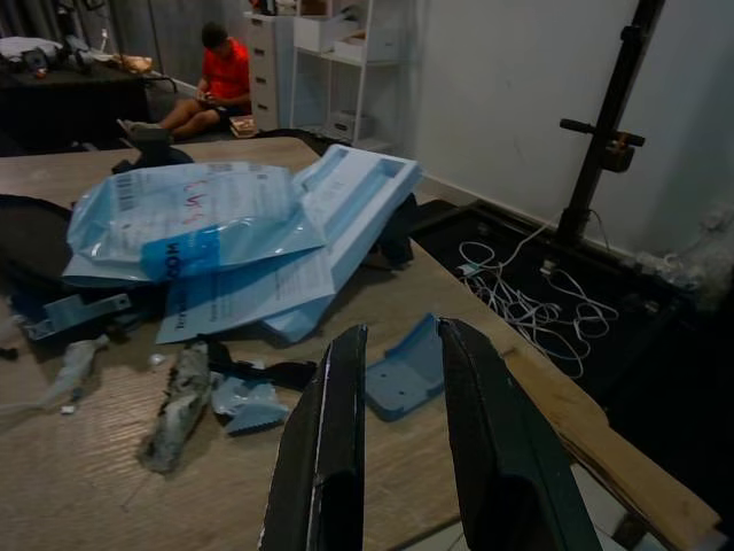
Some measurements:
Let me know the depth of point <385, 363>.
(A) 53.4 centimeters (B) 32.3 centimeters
(B)
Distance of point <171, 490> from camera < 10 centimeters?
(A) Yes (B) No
(B)
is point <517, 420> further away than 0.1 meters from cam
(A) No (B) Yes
(A)
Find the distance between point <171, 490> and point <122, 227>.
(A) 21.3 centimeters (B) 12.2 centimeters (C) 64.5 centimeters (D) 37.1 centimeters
(A)
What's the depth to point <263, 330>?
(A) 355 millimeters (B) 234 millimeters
(A)
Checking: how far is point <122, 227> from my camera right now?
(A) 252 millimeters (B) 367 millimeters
(B)
